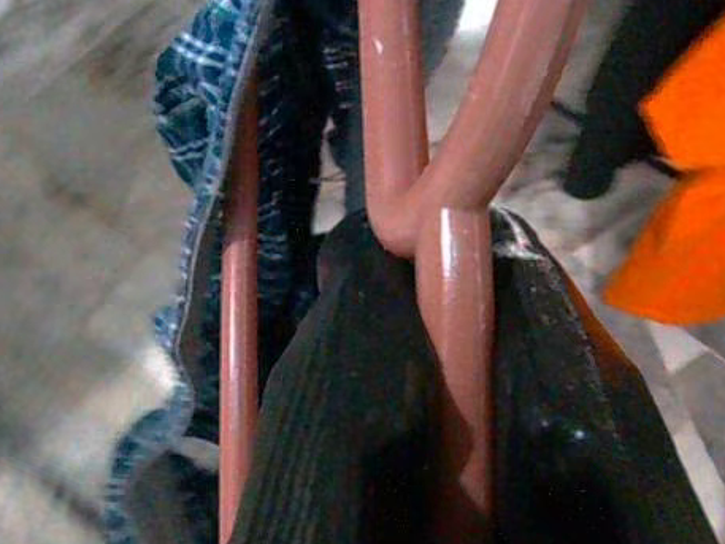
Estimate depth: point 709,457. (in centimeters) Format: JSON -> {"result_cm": 90.1}
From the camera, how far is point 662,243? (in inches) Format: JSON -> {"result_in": 32.5}
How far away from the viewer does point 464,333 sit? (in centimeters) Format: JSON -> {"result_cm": 6.4}
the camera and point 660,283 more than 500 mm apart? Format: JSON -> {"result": true}
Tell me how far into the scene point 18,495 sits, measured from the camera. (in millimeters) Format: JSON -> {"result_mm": 729}
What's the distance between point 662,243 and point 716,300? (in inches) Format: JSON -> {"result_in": 4.3}
